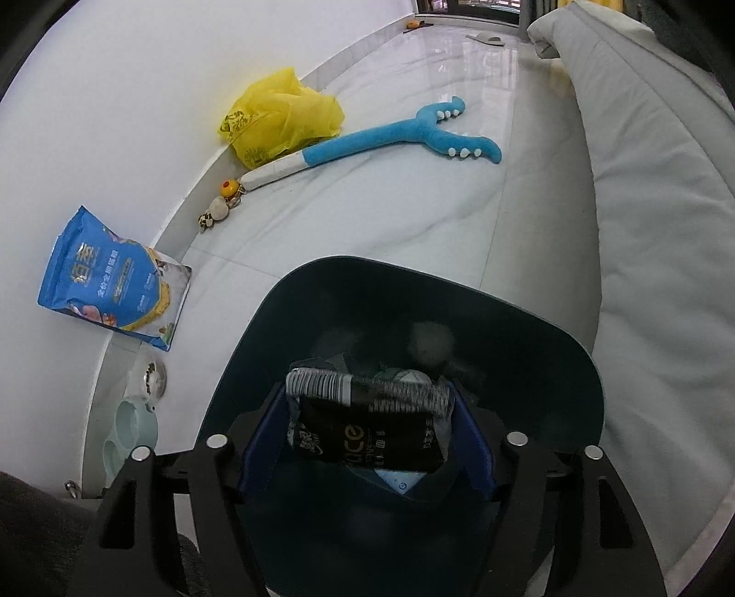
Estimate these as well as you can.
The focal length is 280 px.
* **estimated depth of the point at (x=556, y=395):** 15 centimeters
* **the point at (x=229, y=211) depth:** 65 centimeters
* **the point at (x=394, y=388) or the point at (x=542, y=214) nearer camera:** The point at (x=394, y=388)
